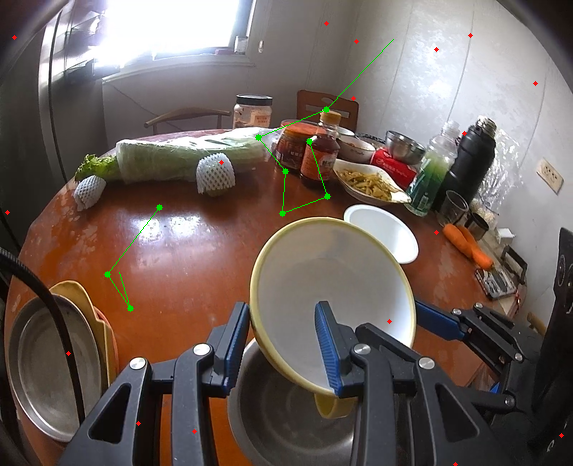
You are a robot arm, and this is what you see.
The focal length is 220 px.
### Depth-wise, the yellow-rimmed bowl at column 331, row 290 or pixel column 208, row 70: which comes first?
yellow-rimmed bowl at column 331, row 290

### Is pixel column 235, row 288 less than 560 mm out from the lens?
Yes

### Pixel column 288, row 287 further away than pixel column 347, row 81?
No

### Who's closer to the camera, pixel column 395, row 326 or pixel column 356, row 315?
pixel column 395, row 326

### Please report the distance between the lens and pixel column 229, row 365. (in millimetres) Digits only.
72

